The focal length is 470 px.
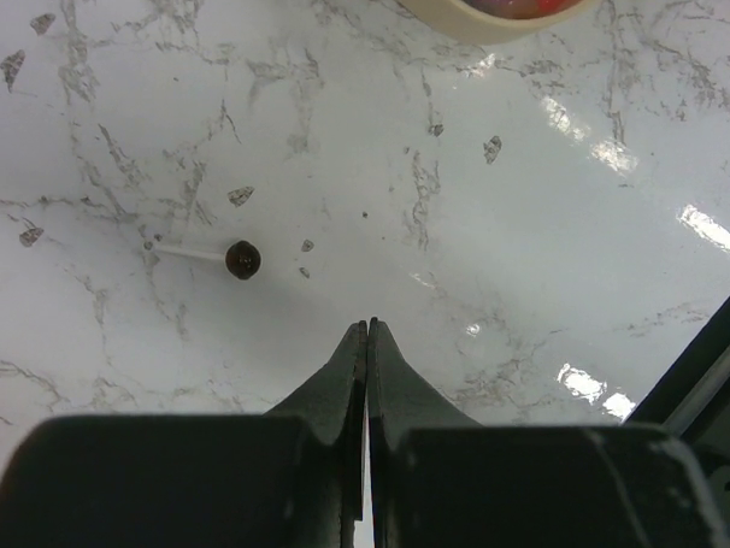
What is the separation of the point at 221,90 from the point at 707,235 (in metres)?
0.221

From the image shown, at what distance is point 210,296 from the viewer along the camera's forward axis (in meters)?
0.204

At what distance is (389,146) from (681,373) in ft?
0.608

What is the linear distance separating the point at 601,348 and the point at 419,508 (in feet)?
0.732

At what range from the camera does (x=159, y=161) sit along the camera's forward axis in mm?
187

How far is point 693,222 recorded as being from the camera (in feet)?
0.689

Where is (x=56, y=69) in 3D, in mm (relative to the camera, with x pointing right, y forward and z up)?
(-114, 175, 76)

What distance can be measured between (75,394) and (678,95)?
11.49 inches

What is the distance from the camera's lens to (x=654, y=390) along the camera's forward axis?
0.234m

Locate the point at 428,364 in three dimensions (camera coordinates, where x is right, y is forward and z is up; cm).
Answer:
(3.0, 22.0, -4.2)

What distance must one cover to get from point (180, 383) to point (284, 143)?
0.117 m

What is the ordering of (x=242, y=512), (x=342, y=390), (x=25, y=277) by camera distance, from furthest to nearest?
(x=25, y=277)
(x=342, y=390)
(x=242, y=512)

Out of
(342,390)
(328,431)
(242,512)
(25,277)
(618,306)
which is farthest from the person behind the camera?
(618,306)

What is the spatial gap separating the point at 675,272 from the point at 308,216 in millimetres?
171

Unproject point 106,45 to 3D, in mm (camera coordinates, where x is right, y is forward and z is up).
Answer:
(-95, 174, 84)

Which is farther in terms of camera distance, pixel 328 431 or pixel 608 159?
pixel 608 159

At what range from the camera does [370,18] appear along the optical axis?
0.582 ft

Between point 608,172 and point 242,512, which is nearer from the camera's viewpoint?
point 242,512

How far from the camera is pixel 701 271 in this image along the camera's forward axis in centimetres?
21.7

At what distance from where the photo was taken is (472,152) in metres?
0.194

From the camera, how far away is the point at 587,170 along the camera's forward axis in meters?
0.200

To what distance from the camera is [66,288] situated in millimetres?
198
